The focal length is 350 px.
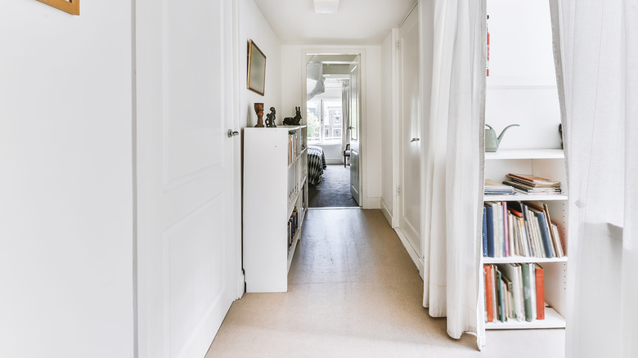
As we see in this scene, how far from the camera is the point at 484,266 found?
1895mm

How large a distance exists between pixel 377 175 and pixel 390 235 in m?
1.40

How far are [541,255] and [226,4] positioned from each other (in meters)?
2.31

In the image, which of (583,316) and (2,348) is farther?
(583,316)

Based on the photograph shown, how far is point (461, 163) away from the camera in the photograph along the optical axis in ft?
5.76

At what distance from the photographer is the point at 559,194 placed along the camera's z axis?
1.85 meters

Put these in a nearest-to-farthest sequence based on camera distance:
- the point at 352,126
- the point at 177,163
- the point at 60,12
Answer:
1. the point at 60,12
2. the point at 177,163
3. the point at 352,126

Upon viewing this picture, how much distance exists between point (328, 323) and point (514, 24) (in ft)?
6.92

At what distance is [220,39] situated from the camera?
78.5 inches

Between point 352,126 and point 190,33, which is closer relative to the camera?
point 190,33

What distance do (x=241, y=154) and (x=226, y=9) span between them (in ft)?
3.06

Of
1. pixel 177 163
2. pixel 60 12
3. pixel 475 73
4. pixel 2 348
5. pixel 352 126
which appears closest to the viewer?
pixel 2 348

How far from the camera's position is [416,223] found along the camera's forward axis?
10.4ft

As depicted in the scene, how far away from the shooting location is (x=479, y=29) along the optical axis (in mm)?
1606

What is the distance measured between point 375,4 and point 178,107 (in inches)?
95.4

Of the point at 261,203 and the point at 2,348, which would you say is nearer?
the point at 2,348

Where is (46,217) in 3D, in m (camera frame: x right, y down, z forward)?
(-0.60, 0.09, 0.76)

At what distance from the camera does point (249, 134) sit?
2414mm

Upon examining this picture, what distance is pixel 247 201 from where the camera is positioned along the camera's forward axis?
242 centimetres

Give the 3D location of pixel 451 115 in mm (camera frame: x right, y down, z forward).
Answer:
(692, -330, 1812)

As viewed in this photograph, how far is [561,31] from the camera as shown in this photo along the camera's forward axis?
958 mm

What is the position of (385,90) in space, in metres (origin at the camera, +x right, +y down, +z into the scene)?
(0.86, -1.14, 4.48)

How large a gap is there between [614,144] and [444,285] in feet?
4.67
